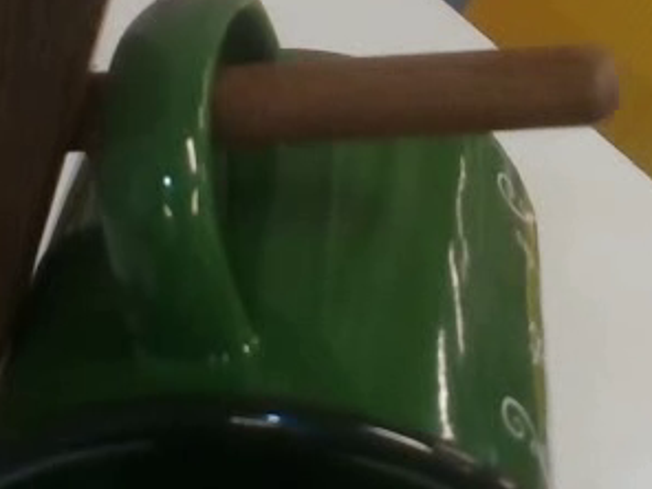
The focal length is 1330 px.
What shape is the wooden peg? It is a straight, round rod with a rounded end.
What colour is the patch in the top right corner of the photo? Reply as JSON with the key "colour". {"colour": "yellow"}
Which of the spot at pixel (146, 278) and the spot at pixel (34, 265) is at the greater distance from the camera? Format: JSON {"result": "spot at pixel (34, 265)"}
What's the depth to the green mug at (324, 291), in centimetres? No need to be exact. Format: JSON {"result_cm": 17}
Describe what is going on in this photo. A shiny green mug is seen up close, with a wooden peg passing through its handle. The peg sticks out from a dark wooden post on the left. Behind the mug is a white surface, with a patch of yellow in the top right corner.
